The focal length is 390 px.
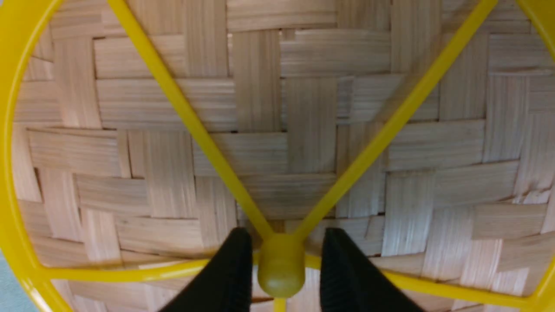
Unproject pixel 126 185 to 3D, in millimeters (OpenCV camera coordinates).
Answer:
(-48, 8, 123)

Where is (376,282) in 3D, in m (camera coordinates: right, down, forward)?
(0.021, 0.026, 0.085)

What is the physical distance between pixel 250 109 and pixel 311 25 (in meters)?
0.028

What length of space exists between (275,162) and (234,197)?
0.016m

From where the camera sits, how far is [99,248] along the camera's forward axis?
0.441 ft

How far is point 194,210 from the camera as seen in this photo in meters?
0.120

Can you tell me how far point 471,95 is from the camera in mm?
111

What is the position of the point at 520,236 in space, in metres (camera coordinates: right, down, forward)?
(0.080, 0.025, 0.130)

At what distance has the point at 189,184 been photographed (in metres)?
0.118

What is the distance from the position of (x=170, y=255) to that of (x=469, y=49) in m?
0.109

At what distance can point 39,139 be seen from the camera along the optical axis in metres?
0.127

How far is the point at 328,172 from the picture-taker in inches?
4.46

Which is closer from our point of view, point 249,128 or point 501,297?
point 249,128

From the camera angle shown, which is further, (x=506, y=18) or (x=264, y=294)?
(x=264, y=294)

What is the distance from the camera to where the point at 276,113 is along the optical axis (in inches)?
4.34

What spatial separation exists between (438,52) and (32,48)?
11.9 centimetres

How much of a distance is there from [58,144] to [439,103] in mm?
117

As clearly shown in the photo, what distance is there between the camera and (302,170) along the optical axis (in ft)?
0.372

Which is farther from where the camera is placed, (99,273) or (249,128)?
(99,273)

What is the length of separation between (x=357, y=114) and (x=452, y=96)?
28 mm

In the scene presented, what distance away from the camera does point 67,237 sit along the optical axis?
0.137 m
